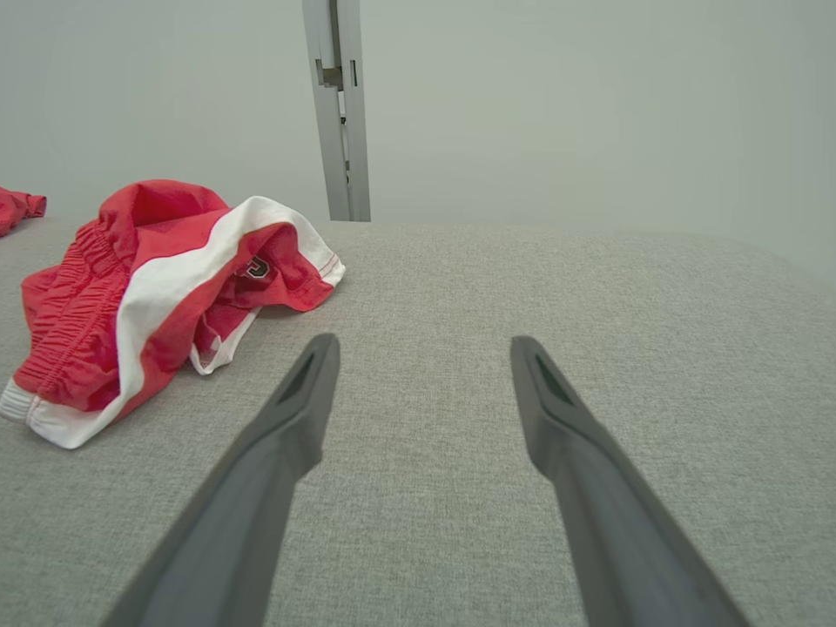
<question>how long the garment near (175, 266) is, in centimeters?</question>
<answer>Best guess, 17.4cm.</answer>
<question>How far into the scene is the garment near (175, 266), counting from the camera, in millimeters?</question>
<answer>The depth is 237mm.</answer>
